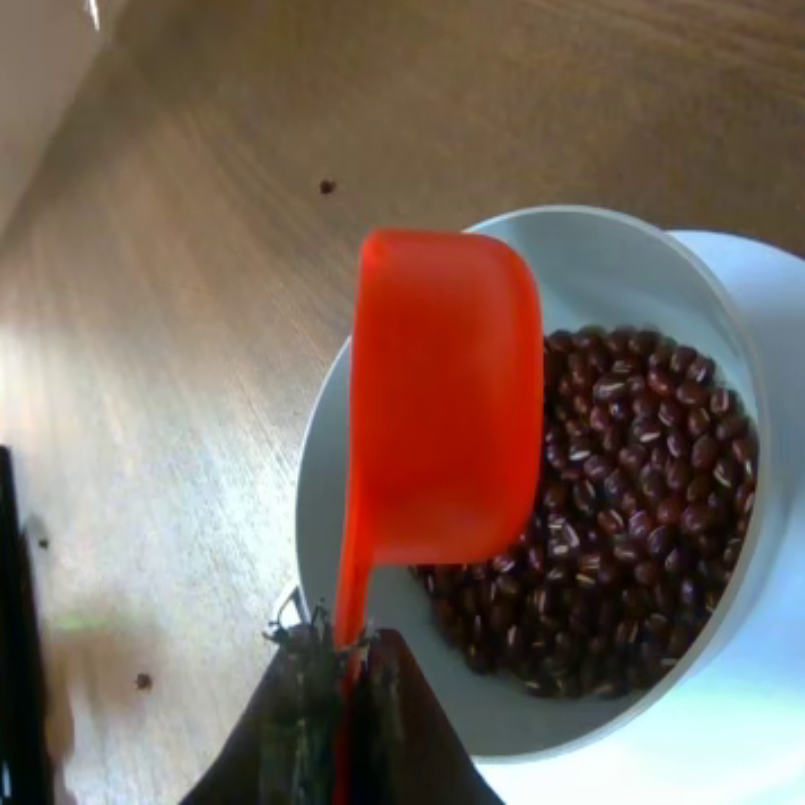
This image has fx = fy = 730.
| the orange scoop tip-to-tip length | 0.05 m |
